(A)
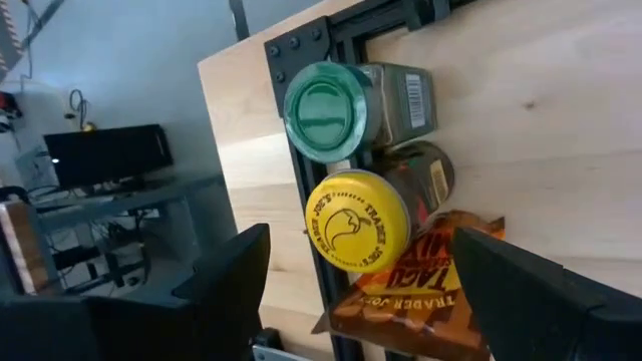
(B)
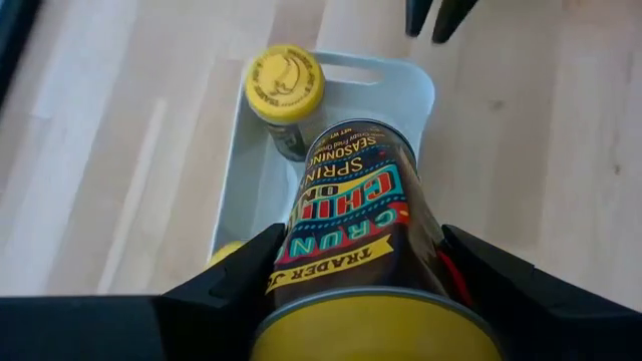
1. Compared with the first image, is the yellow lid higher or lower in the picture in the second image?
higher
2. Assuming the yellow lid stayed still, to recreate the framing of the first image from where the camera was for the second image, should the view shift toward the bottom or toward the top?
toward the top
